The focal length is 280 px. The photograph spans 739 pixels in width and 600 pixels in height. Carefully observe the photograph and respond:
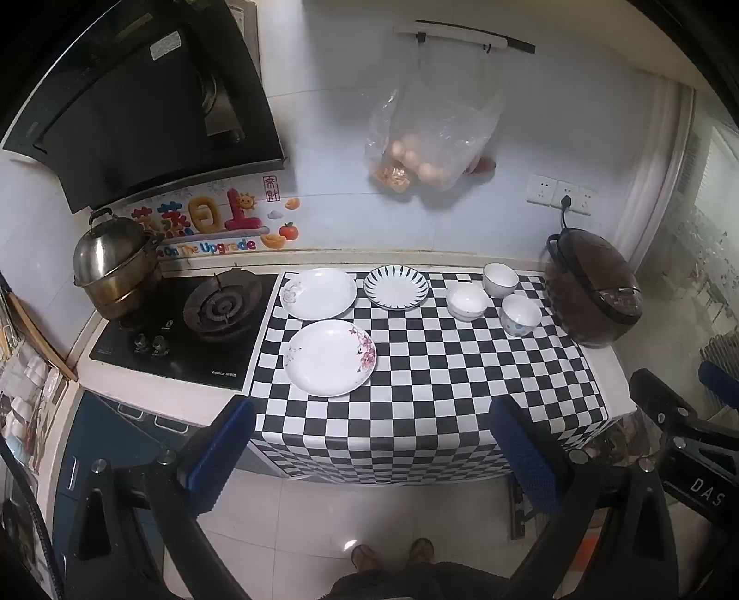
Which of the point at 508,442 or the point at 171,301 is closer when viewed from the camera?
the point at 508,442

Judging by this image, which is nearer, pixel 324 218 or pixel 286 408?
pixel 286 408

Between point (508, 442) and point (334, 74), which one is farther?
point (334, 74)

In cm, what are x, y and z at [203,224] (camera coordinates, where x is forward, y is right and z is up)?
(77.2, -55.0, 28.9)

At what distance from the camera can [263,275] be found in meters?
0.823

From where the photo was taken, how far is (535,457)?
0.076 meters

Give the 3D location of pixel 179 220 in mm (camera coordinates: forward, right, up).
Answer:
(755, -650, 312)

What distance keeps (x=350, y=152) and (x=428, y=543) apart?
1410mm

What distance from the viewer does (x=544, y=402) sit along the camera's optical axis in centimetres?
53.1

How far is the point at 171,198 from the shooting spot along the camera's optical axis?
0.689 metres

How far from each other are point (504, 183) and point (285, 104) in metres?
0.608

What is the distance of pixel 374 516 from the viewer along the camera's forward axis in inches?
38.61

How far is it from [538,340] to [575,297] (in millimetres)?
155

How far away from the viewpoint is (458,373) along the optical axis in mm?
599

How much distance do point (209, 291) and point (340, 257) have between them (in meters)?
0.420

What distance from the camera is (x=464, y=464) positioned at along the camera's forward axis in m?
0.581

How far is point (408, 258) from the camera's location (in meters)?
0.857
